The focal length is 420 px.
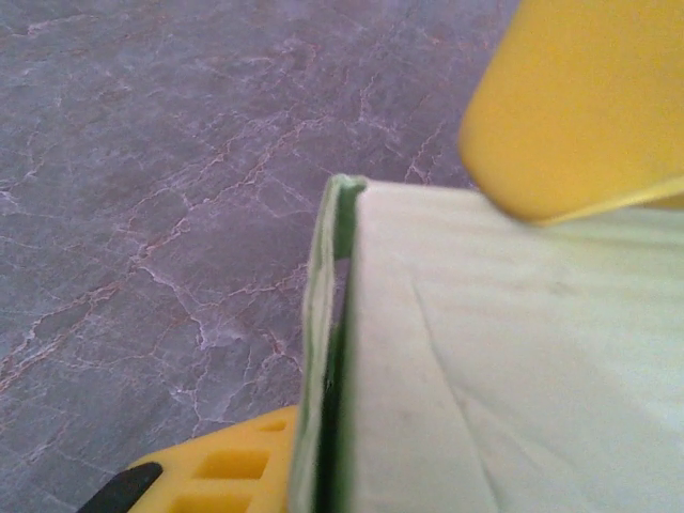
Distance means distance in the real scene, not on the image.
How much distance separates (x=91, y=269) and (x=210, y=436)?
0.325ft

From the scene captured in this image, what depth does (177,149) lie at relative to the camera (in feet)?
0.62

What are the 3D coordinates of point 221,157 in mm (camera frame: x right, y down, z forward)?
(-53, -46, 193)

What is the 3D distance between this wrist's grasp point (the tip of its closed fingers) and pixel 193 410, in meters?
0.05

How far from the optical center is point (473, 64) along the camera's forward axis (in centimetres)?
31.8

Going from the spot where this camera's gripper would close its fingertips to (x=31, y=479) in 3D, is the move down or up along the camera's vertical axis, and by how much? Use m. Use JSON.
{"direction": "down", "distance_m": 0.021}

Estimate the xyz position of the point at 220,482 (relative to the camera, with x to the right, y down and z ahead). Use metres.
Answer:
(-0.016, 0.032, 0.059)

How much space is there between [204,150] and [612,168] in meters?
0.18

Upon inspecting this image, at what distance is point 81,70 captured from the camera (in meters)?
0.21

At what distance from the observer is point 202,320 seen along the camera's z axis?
142 mm

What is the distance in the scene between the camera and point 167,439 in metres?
0.12

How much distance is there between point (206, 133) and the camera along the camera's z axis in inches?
7.92

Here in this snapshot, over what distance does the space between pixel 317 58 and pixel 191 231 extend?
0.17 metres

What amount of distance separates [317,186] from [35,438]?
137mm

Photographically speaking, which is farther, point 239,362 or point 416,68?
point 416,68

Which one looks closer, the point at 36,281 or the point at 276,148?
the point at 36,281

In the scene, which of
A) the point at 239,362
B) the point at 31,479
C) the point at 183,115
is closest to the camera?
the point at 31,479

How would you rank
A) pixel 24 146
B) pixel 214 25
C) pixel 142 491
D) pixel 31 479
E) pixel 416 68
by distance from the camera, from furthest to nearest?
1. pixel 416 68
2. pixel 214 25
3. pixel 24 146
4. pixel 31 479
5. pixel 142 491

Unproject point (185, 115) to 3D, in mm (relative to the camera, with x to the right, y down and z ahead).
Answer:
(-74, -70, 206)

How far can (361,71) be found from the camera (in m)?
0.27

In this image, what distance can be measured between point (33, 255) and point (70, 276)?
1.5 centimetres

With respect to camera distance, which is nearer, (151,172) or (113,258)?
(113,258)

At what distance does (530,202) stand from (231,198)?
0.485ft

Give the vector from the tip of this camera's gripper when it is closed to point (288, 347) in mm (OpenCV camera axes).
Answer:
(-18, -4, 49)

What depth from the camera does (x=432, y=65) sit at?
301mm

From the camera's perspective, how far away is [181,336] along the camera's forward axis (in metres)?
0.14

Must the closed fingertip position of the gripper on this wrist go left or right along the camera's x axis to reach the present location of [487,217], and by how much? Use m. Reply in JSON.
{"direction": "right", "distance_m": 0.019}
